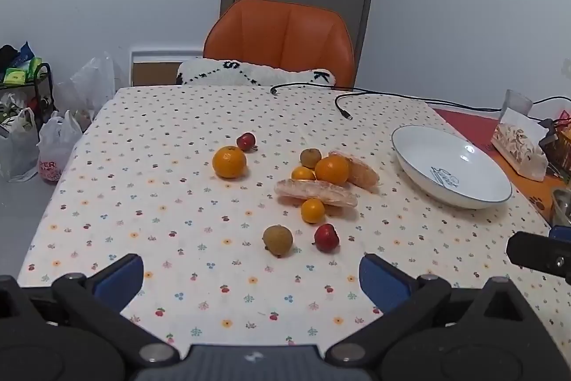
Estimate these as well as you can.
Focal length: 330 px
From the white plate located at (441, 161), is the red fruit located at (326, 235) down or up in the frame?
=> down
Please state how far the peeled citrus segment located at (333, 195) has to travel left/right, up/down and forward/back, in directions relative to the camera, to get to the large orange located at (228, 161). (in meters)
=> left by 0.114, up by 0.038 and forward by 0.036
In terms of the image's left and right, which way does the white plate located at (441, 161) go to reach the red fruit located at (326, 235)?
=> left
Suppose the fingers open to 0.02 m. Is the large orange located at (228, 161) too wide to slip between them?
=> yes
The red fruit located at (326, 235) is fixed in place. Closer to the camera or farther from it: which way does the white plate located at (441, 161) have to go to reach it?
=> closer
